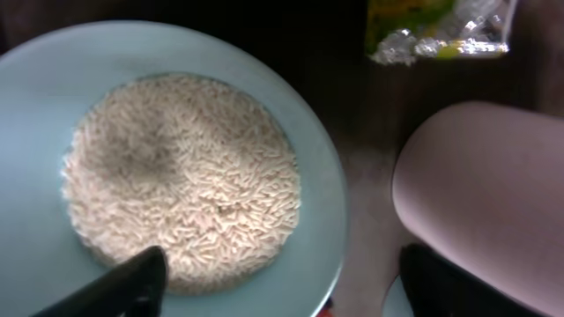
Which side of the gripper, from the camera's view, would an incorrect description put the rice on, left or right? Right
Fill the blank with left or right so the sentence is incorrect for the camera view: 'The gripper is not to the ___ of the rice.' Right
